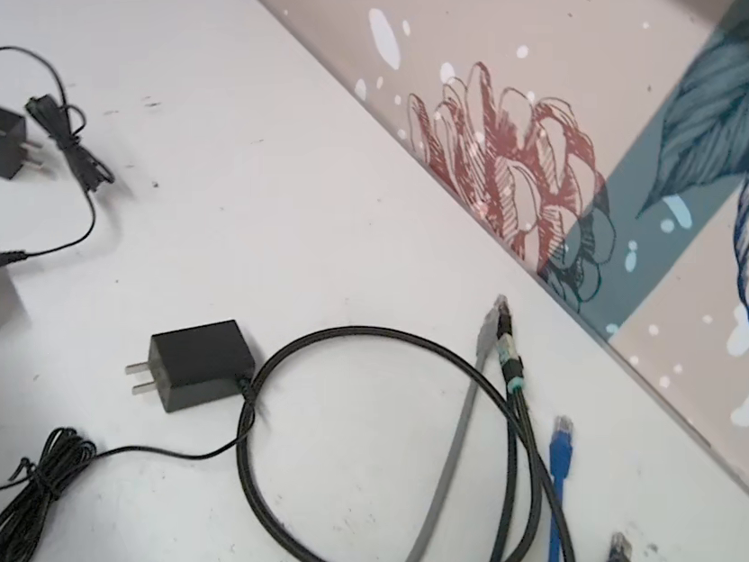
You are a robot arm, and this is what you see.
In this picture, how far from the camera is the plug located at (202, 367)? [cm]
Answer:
Depth: 32.8 cm.
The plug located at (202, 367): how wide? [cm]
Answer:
Roughly 5.4 cm.
